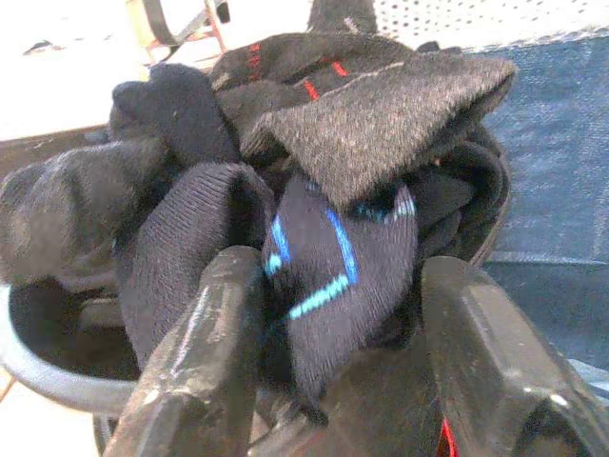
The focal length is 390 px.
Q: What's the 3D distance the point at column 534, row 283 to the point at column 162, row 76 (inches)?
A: 15.4 inches
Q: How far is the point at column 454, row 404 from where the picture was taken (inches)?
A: Its depth is about 2.9 inches.
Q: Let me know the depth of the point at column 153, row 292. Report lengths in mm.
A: Its depth is about 111 millimetres.
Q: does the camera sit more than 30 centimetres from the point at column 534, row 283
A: yes
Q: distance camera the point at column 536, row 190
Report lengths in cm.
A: It's 33.3 centimetres away.
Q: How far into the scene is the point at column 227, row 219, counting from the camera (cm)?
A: The depth is 10.5 centimetres.
